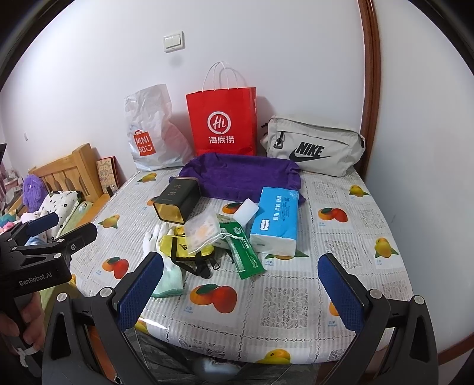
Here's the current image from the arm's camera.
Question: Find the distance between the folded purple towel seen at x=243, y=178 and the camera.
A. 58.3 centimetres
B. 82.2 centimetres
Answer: A

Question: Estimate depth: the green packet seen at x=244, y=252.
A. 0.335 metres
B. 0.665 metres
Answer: A

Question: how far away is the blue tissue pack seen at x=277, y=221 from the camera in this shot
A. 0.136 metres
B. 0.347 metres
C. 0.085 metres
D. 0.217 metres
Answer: B

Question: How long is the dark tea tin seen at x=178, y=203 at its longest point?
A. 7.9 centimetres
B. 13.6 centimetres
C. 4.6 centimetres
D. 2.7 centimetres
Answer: B

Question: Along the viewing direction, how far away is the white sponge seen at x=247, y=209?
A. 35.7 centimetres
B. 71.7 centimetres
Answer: A

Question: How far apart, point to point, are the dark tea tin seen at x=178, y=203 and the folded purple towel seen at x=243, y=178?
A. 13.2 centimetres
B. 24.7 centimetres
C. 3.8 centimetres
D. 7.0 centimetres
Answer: B

